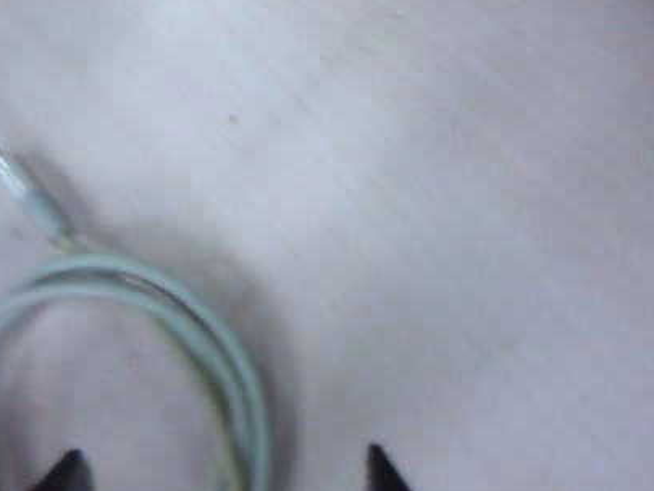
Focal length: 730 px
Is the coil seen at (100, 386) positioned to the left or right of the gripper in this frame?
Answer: Left
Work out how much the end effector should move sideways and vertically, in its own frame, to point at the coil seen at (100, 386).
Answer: Left: 3.9 centimeters, then down: 4.8 centimeters
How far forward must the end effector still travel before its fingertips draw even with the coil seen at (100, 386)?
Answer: 5.6 centimeters
